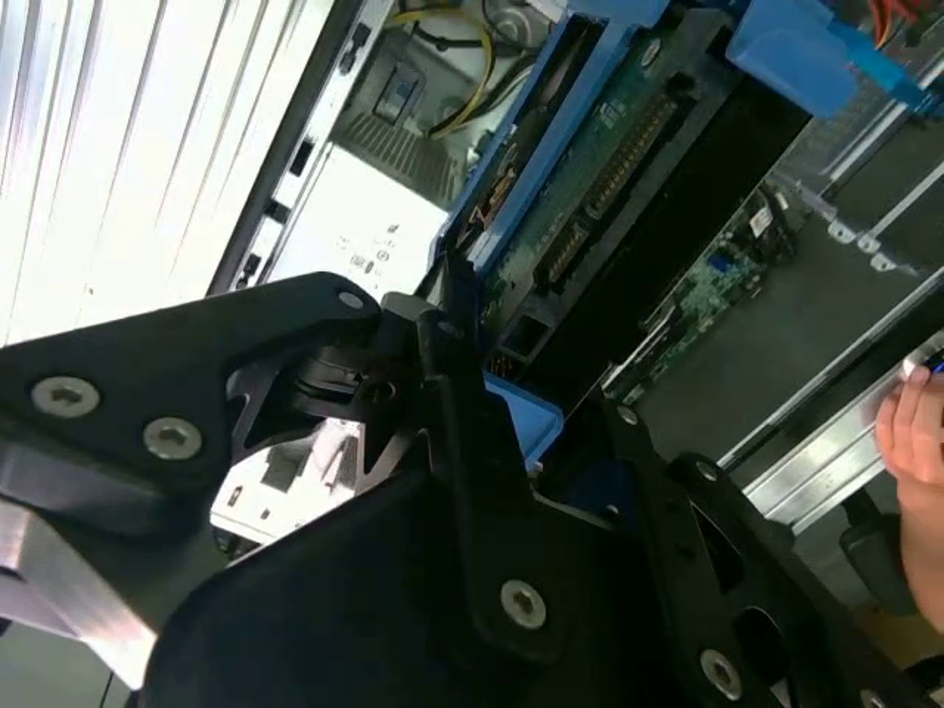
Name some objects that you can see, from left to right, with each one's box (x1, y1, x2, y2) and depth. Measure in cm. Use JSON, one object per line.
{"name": "silver ribbed metal panel", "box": [0, 0, 333, 342], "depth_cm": 45.4}
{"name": "silver ribbed metal panel", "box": [335, 112, 465, 209], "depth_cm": 35.6}
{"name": "green circuit board", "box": [482, 32, 674, 336], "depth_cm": 11.1}
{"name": "green circuit board", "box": [611, 190, 795, 404], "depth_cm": 47.5}

